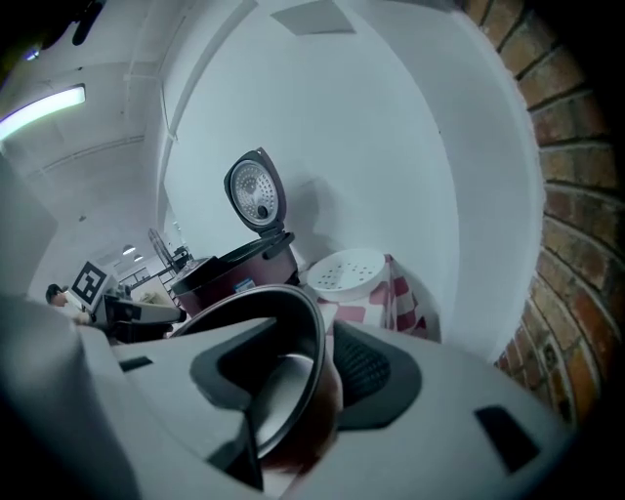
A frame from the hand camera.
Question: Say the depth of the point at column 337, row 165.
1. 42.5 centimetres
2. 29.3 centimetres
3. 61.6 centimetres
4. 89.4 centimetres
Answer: 1

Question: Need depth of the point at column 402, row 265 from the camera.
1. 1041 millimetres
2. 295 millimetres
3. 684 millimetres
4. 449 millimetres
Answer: 4

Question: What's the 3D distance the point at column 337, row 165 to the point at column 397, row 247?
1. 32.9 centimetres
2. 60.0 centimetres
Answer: 1

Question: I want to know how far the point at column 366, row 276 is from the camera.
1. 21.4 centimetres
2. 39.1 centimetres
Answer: 2

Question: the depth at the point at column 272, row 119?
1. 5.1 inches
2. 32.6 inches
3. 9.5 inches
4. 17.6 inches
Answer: 4

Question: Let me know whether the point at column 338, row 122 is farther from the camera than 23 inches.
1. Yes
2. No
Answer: 2

